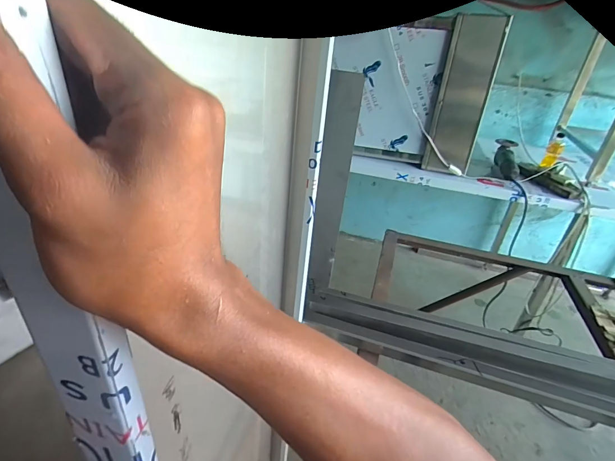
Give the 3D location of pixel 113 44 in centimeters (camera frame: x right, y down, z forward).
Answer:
(-5.9, -5.7, 10.7)

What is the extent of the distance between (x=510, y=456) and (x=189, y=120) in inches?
62.41

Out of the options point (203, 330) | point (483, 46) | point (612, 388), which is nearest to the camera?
point (203, 330)

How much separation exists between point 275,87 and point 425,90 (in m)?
1.007

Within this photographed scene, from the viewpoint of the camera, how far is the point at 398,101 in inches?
52.81

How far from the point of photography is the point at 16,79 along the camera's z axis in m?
0.091

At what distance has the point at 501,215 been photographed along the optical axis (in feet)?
6.862

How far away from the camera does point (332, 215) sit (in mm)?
1363

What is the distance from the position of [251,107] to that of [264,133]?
0.127ft

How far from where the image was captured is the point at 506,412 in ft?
4.642

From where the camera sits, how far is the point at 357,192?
2.393m

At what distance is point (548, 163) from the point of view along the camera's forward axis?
149.1 cm

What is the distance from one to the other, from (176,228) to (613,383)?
2.678 ft

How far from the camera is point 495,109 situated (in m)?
1.929

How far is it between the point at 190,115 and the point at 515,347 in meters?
0.738

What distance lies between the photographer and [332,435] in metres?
0.177

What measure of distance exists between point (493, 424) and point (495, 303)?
50.8 centimetres

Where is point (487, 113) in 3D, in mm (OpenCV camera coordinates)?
(1000, -650, 1939)

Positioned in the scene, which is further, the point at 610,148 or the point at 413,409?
the point at 610,148

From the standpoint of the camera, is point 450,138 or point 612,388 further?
point 450,138

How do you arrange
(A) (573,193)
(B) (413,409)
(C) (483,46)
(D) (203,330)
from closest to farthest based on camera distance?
(D) (203,330) < (B) (413,409) < (C) (483,46) < (A) (573,193)

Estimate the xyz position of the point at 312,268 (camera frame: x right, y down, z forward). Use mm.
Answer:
(21, 158, 1469)

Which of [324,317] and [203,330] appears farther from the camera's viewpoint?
[324,317]
